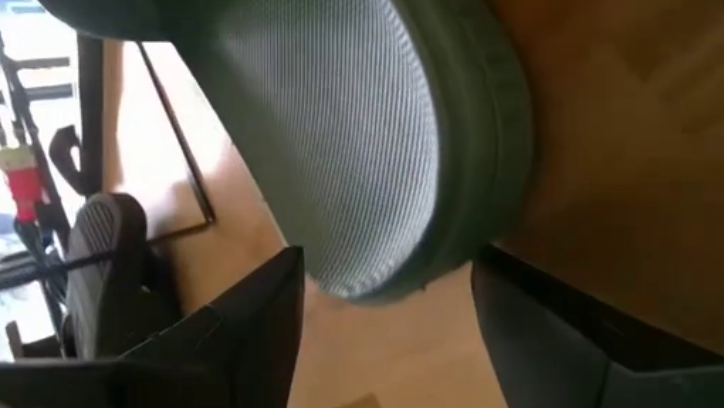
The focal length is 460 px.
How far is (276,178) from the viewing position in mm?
136

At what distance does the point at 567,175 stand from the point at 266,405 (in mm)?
75

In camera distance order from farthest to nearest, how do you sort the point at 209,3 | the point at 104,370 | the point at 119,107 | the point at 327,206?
1. the point at 119,107
2. the point at 209,3
3. the point at 327,206
4. the point at 104,370

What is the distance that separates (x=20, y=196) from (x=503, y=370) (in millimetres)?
2798

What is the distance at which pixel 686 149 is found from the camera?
0.268 ft

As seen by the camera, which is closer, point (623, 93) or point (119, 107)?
point (623, 93)

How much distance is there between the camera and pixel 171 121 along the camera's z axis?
0.281m

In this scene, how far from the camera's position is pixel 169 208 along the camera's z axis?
0.329m

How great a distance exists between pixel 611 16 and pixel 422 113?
0.128 ft

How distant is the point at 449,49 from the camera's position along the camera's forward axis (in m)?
0.086

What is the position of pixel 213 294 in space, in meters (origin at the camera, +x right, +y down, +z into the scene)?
(-0.099, 0.060, 0.304)

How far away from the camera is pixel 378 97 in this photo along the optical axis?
99 mm

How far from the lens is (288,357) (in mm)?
90

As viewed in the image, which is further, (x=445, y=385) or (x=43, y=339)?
(x=43, y=339)

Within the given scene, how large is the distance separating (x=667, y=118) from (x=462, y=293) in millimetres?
69

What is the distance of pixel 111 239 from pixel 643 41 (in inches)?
13.59

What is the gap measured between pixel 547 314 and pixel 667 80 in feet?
0.153

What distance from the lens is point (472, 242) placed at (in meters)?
0.103

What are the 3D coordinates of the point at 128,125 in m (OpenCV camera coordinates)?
(-0.192, -0.064, 0.368)

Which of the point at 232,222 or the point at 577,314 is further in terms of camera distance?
the point at 232,222

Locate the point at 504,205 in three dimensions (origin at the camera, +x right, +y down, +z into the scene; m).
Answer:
(0.031, 0.000, 0.101)

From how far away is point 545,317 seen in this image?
0.075 m

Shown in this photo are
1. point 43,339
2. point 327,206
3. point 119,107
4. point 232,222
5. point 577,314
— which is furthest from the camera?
point 43,339
